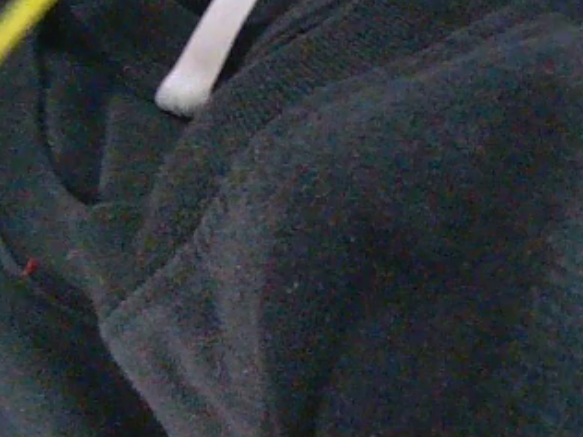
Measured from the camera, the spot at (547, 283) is 0.057 metres away.
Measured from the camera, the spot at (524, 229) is 0.061 metres away.
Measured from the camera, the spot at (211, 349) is 0.100 metres away.
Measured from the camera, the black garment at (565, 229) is 0.059 metres away.
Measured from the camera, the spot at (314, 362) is 0.075 metres away.
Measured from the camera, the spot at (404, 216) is 0.071 metres away.
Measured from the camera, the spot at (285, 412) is 0.077 metres away.
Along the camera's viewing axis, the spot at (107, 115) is 0.196 metres out.
